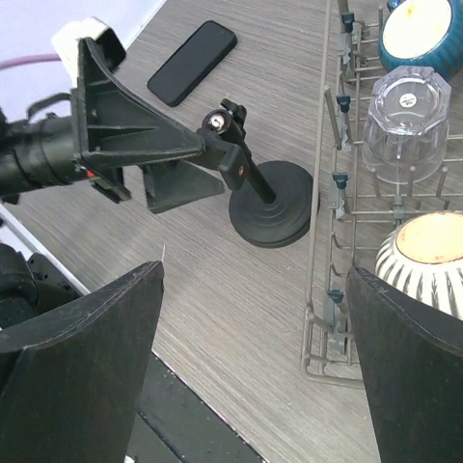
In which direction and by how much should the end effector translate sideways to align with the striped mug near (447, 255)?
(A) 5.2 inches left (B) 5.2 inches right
B

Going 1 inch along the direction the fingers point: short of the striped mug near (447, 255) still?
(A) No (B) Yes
B

